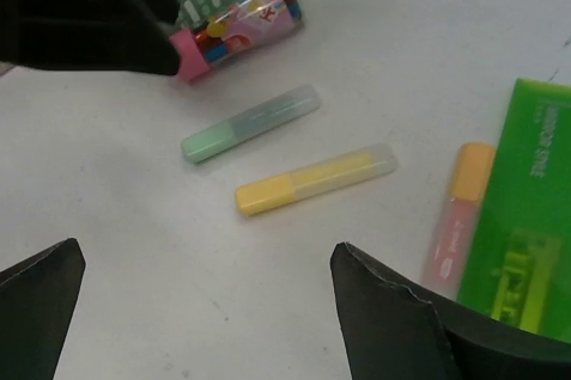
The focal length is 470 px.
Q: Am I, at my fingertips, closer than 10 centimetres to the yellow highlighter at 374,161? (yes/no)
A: no
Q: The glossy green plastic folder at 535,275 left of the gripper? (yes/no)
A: no
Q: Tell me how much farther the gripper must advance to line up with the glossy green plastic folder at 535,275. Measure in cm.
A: 5.9 centimetres
